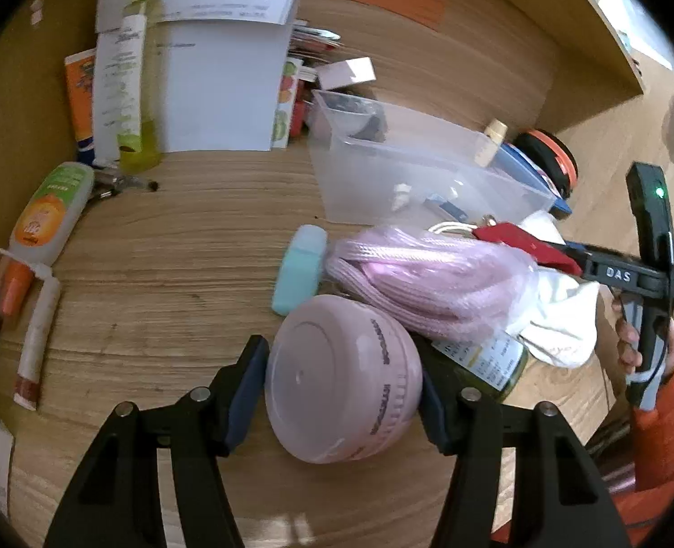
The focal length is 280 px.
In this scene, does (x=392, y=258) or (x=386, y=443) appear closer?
(x=386, y=443)

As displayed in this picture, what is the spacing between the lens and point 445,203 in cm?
22.3

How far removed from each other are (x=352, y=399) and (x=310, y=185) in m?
0.217

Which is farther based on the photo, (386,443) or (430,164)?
(430,164)

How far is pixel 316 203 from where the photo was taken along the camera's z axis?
23.3 cm

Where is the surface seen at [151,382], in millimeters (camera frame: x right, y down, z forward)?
(-90, 53, 105)

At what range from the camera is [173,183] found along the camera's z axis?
209mm

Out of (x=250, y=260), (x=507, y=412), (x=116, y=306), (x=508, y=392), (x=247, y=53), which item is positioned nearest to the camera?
(x=507, y=412)

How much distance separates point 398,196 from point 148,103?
0.246 meters

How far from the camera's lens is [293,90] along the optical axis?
0.817 ft

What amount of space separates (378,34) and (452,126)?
178 millimetres

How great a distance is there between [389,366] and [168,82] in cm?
30.6

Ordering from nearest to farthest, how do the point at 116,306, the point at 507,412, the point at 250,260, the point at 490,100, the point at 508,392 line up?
the point at 507,412, the point at 508,392, the point at 116,306, the point at 250,260, the point at 490,100

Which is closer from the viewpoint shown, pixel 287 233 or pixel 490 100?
pixel 287 233

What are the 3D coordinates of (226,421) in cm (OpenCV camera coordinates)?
(-3.1, 4.1, 6.5)

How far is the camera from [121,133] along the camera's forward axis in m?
0.176

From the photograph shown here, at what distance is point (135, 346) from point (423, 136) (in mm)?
376

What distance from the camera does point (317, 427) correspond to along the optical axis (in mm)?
78

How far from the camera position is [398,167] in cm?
18.4

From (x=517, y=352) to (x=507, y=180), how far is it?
0.171 metres

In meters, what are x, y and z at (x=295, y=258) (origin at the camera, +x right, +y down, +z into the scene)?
(-0.025, -0.009, 0.166)

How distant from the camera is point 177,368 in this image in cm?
11.5

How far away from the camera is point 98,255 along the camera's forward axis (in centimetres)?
13.9
